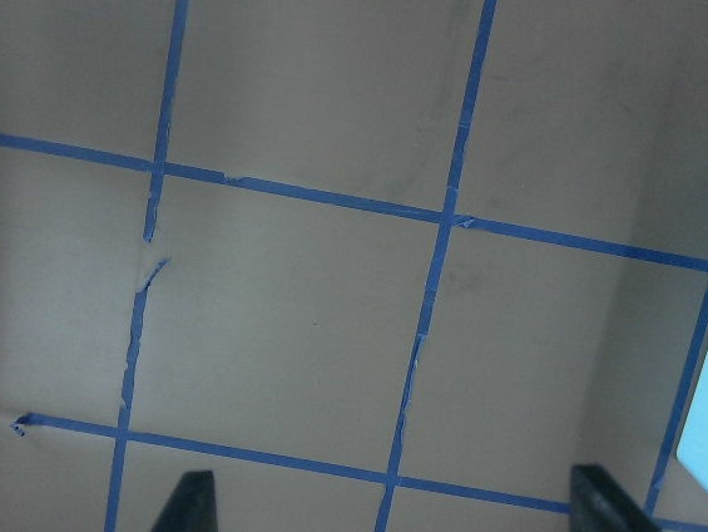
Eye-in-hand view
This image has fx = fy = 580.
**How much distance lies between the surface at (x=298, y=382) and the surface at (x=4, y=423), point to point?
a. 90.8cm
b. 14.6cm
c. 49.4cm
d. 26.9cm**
d. 26.9cm

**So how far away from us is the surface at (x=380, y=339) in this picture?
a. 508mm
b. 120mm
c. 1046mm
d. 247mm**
a. 508mm

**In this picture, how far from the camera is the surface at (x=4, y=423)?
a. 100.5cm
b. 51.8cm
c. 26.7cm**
b. 51.8cm

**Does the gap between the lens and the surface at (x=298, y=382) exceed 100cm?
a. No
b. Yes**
a. No

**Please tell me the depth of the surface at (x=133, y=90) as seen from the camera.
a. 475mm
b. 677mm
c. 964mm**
a. 475mm

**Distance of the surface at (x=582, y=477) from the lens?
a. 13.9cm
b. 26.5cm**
a. 13.9cm

